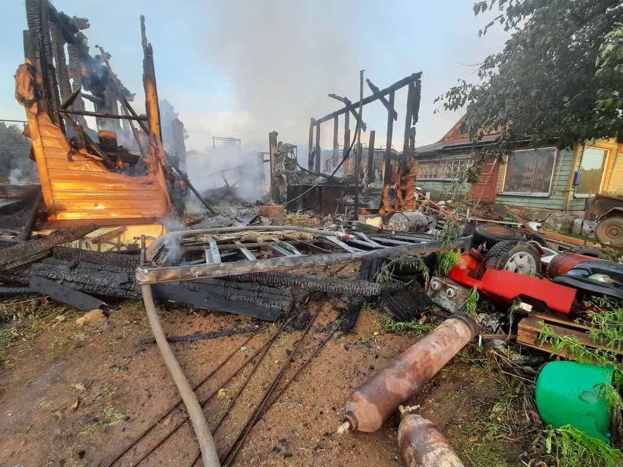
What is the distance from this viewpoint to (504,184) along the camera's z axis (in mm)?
11629

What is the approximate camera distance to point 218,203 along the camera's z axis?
11744mm

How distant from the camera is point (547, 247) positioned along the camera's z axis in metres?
5.07

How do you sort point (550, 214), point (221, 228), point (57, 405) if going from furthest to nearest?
point (550, 214)
point (221, 228)
point (57, 405)

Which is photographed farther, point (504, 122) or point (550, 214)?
point (550, 214)

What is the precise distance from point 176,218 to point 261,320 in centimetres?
382

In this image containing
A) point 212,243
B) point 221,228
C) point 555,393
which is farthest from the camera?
point 221,228

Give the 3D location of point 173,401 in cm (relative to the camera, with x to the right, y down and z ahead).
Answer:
(-118, 146, 241)

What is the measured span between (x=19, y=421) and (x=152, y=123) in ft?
15.7

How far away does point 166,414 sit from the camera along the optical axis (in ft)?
7.43

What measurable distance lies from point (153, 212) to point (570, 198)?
1320 cm

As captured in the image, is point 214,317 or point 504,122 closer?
point 214,317

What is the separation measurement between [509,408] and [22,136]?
74.9 feet

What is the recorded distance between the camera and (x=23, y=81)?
462cm

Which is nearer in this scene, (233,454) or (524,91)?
(233,454)

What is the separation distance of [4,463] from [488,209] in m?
13.9

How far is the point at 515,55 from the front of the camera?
4.58m

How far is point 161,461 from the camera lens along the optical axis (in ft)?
6.21

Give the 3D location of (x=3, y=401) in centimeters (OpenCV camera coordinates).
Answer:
(-253, 139, 238)

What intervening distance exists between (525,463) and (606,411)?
0.65m

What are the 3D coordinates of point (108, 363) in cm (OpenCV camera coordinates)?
(-202, 131, 285)

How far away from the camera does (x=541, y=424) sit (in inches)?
78.3

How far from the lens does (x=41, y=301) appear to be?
3880 mm
